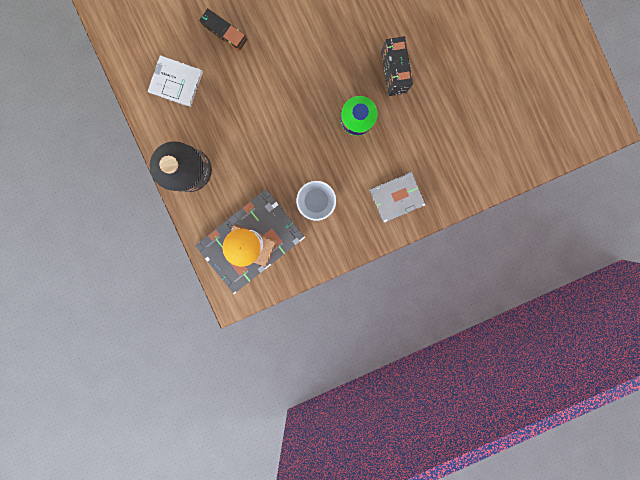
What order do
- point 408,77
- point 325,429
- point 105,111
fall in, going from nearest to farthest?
point 408,77, point 325,429, point 105,111

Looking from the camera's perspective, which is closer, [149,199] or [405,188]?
[405,188]

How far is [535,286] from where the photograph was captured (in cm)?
283.9

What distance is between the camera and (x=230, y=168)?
2203 millimetres

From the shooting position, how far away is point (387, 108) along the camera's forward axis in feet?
7.215

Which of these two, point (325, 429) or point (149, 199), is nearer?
point (325, 429)

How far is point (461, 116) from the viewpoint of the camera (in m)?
2.200

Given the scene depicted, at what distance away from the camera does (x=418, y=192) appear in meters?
2.176

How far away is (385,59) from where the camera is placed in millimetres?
2112

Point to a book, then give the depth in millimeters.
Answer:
(260, 221), 2179 millimeters

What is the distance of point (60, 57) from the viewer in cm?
282.0

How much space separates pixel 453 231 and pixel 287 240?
2.529 ft

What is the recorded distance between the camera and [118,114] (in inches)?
111.22

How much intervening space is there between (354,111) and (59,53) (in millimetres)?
1102

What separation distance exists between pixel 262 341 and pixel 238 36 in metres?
0.969

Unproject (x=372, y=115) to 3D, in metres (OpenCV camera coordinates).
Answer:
(0.098, -0.232, 2.063)

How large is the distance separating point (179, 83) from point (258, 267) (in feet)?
1.287

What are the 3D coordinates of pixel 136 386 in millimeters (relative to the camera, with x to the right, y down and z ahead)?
(-472, 377, 2848)
